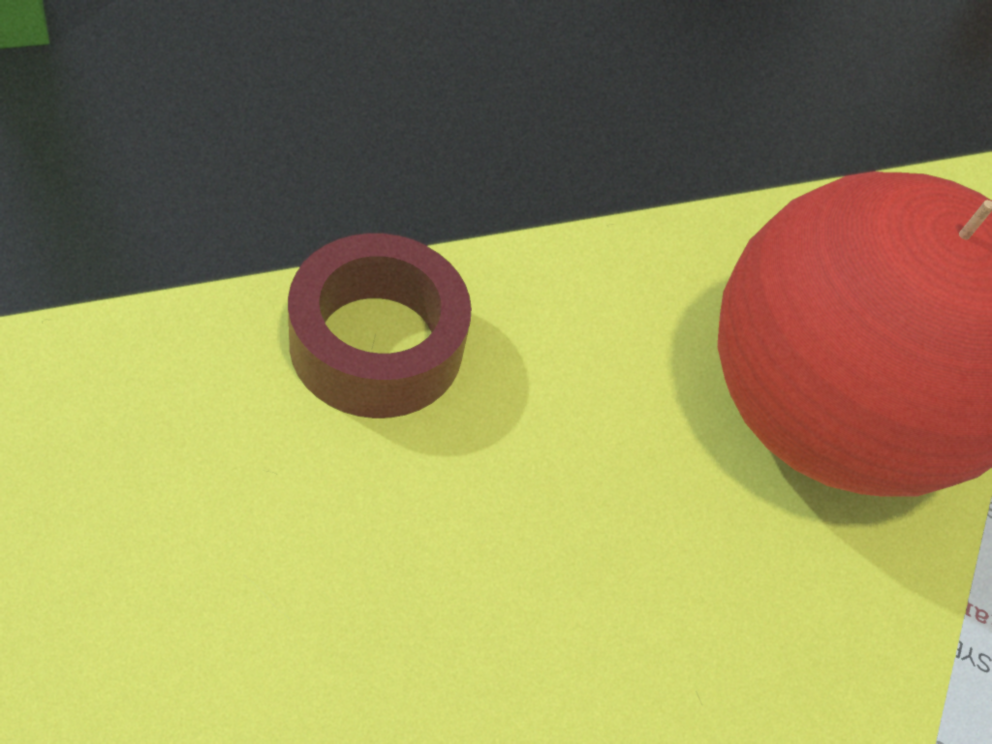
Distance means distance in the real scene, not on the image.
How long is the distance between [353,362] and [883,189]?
13.5cm

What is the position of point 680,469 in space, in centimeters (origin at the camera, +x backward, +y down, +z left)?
(-26.8, 2.6, -5.0)

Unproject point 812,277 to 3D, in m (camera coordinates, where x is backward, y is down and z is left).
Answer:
(-0.226, -0.022, -0.072)

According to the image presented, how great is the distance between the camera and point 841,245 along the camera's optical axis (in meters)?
0.225

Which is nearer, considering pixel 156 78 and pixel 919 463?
pixel 919 463

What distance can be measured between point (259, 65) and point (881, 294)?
1.494 m

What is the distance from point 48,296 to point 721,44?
1.208m

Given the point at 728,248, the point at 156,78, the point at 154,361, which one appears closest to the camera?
the point at 154,361

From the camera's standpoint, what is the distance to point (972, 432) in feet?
0.723

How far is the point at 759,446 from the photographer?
276 millimetres

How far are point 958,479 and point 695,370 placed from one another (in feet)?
0.256

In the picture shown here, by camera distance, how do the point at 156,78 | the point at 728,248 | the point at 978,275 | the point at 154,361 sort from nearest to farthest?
the point at 978,275 → the point at 154,361 → the point at 728,248 → the point at 156,78

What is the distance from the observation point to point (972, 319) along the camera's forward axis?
0.703 ft

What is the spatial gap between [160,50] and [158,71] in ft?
0.155

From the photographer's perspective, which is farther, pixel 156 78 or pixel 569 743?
pixel 156 78

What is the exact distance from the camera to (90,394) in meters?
0.253

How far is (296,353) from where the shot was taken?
0.842 ft

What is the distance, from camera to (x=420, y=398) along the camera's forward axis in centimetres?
26.0

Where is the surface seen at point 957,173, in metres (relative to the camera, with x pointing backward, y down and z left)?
(-0.354, -0.071, -0.166)

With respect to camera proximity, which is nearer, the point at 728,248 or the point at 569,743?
the point at 569,743

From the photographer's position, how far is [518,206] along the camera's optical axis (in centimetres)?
147.7

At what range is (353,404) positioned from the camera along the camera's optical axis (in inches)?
10.11

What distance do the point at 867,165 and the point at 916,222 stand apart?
5.095 ft
